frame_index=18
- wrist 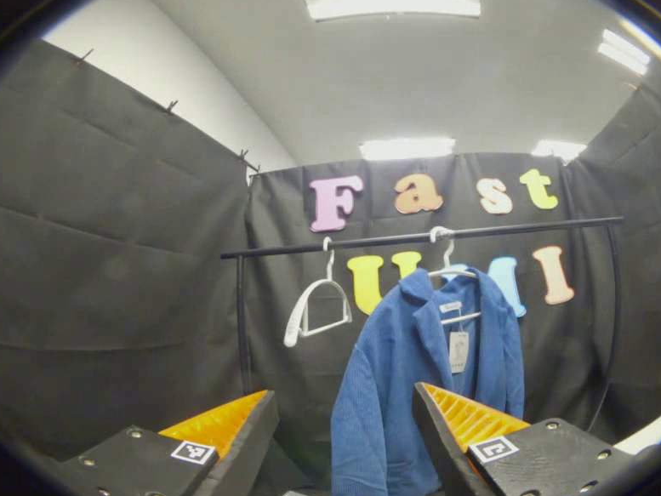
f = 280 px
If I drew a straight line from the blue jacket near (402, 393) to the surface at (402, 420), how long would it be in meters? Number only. 0.063
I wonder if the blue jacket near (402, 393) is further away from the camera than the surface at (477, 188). no
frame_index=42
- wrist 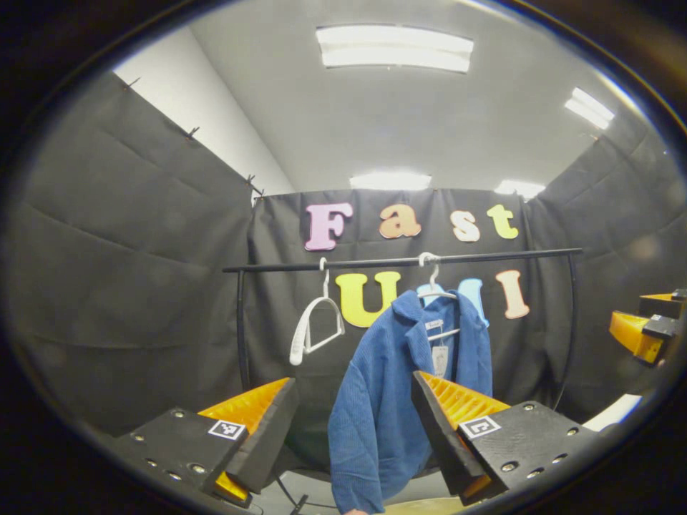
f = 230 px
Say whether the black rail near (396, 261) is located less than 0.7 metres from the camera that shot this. yes
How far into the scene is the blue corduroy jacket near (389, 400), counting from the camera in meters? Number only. 0.313
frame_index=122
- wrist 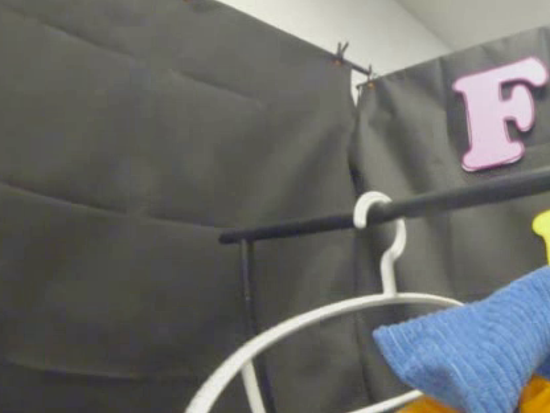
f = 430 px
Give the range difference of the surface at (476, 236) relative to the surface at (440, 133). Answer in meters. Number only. -0.186
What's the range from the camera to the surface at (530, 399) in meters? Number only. 0.104
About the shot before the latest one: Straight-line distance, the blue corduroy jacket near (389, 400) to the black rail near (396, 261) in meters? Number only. 0.327
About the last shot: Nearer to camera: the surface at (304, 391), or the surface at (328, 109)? surface at (304, 391)
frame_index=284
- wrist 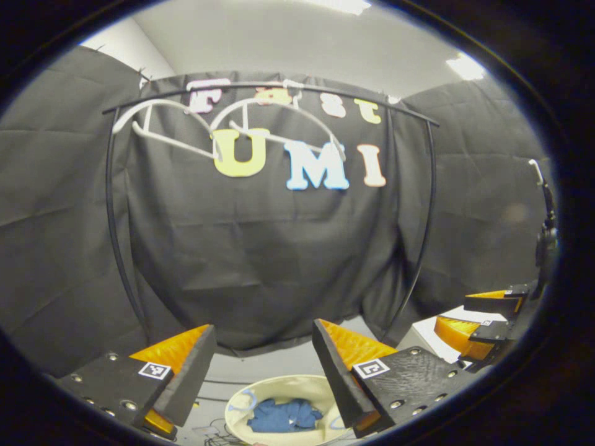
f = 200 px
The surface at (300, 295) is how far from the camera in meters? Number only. 0.920
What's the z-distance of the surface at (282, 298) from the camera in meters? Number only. 0.894
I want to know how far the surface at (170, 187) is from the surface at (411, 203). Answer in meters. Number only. 1.282
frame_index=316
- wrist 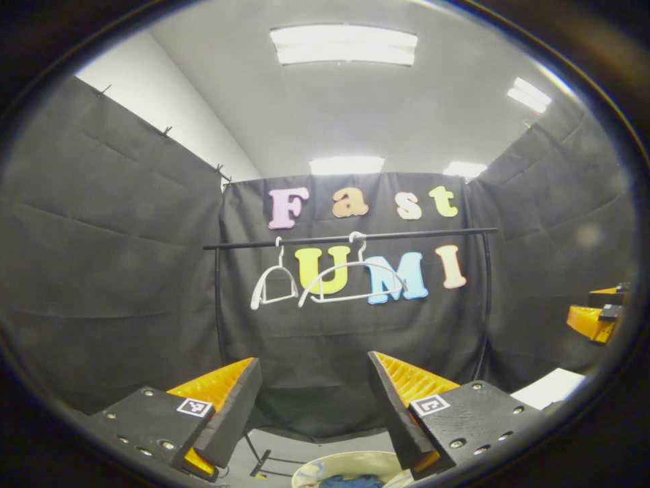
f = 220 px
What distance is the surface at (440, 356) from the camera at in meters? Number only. 0.925
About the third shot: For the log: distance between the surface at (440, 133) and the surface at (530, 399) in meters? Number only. 1.158
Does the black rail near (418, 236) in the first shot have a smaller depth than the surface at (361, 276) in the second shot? yes
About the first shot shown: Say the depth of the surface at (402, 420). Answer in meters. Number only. 0.353
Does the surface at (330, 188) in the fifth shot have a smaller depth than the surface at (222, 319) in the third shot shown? no
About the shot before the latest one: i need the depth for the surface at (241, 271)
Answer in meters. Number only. 0.826
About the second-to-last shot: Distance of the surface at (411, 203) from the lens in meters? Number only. 1.075
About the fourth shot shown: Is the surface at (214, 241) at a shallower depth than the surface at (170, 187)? no
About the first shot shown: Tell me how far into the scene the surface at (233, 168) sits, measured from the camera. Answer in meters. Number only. 1.469
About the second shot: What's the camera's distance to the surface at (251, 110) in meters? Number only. 1.783
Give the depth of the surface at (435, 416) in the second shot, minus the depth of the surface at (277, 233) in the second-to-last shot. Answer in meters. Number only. -0.772
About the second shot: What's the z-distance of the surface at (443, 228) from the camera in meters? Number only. 1.152
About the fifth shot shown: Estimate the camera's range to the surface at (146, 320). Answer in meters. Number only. 0.670
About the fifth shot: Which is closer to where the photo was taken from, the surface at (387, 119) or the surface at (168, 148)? surface at (168, 148)
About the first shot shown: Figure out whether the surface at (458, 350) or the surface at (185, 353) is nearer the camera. surface at (458, 350)
